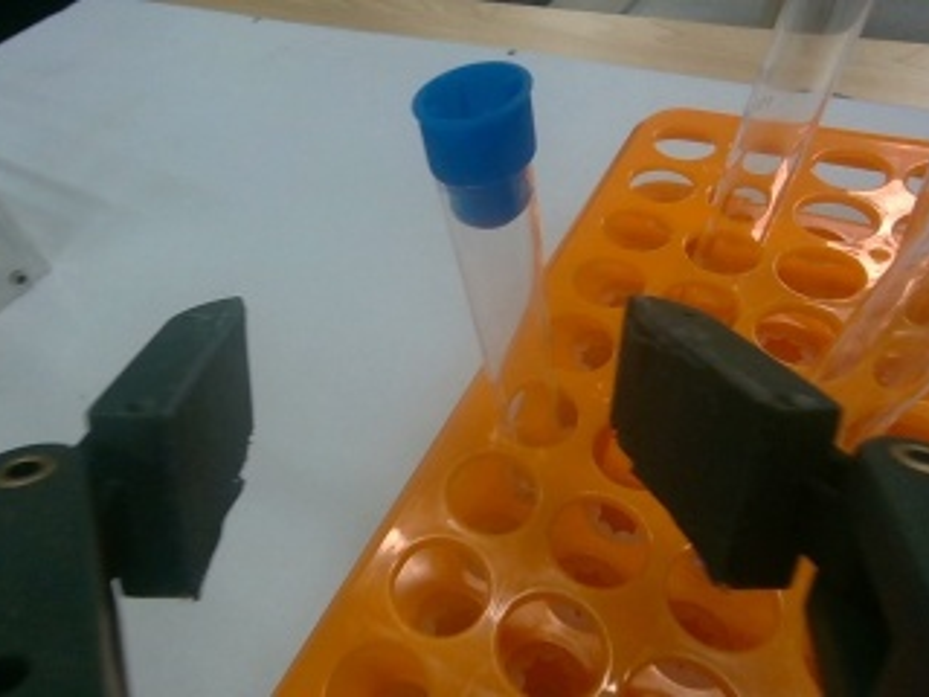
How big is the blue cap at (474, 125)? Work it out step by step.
Actual size ≈ 2.3 cm
Edges: (469, 64), (483, 226)
Apparent size = √((483 − 469)² + (226 − 64)²) = 163 px
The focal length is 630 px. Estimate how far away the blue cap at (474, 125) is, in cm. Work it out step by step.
Depth = focal length × actual size / apparent size = 630 × 2.3 / 163 = 8.9 cm
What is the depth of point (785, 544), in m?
0.072
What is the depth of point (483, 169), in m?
0.087
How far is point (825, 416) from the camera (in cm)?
6.6
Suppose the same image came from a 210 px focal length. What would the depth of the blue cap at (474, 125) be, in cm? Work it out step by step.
Depth = focal length × actual size / apparent size = 210 × 2.3 / 163 = 3.0 cm
